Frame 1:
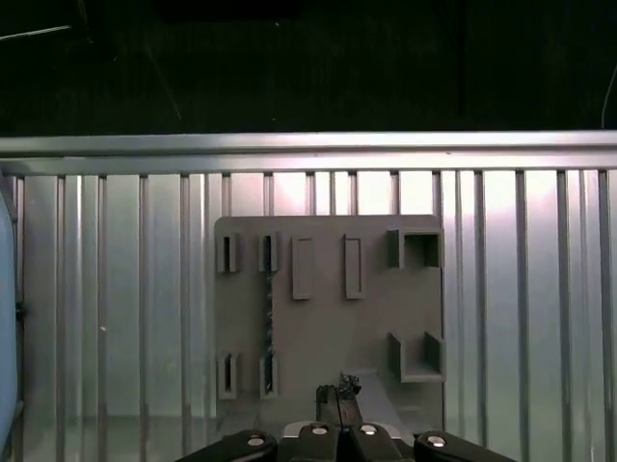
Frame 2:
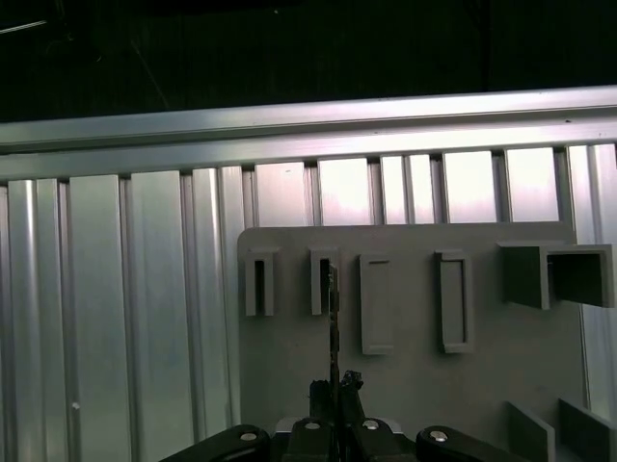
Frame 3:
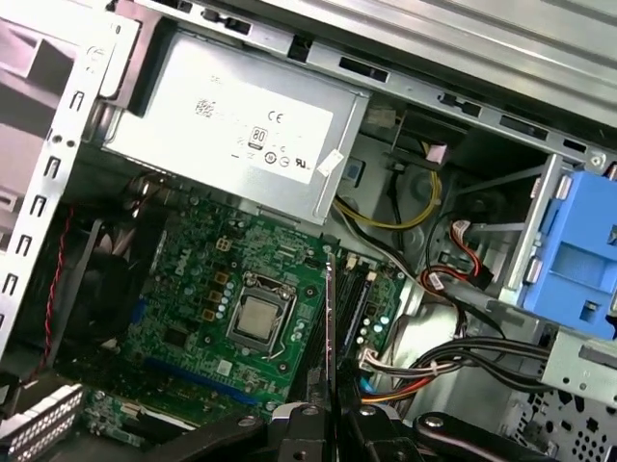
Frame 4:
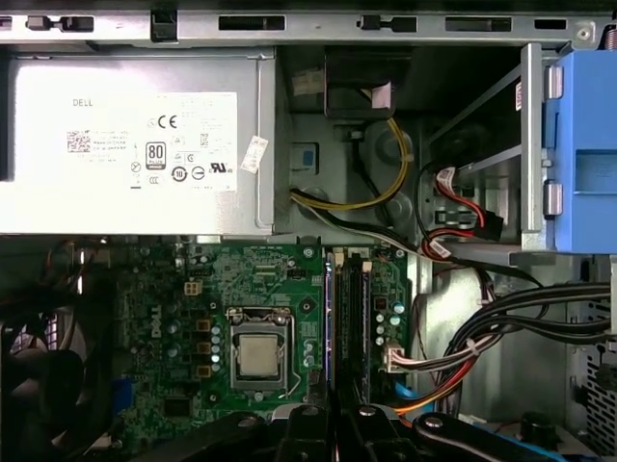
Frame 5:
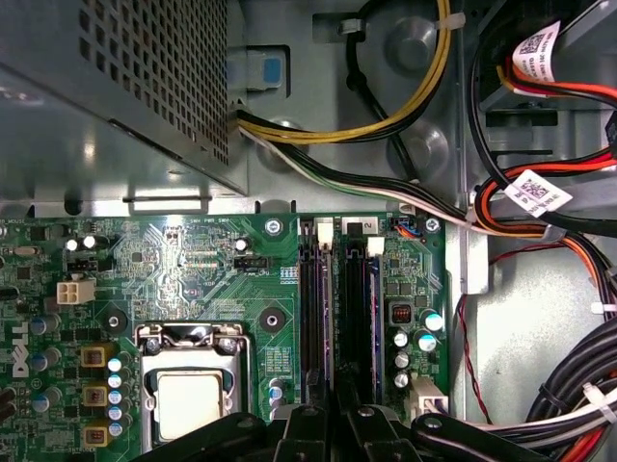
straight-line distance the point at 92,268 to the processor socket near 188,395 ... 7.4 cm
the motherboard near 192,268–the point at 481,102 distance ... 15.4 cm
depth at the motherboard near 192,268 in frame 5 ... 17.8 cm
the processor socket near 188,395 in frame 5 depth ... 17.2 cm
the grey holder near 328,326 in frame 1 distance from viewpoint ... 35.0 cm
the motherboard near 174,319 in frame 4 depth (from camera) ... 30.8 cm
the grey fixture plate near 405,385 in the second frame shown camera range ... 22.9 cm
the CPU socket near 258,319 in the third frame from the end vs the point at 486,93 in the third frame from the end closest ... the point at 486,93 in the third frame from the end
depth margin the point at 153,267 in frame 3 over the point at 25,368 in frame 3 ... 13.5 cm
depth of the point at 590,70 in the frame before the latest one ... 14.9 cm
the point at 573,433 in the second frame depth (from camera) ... 21.5 cm
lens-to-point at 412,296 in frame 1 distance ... 35.2 cm
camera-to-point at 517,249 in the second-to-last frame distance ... 17.0 cm
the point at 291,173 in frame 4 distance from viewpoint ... 31.5 cm
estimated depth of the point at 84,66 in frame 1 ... 113.8 cm
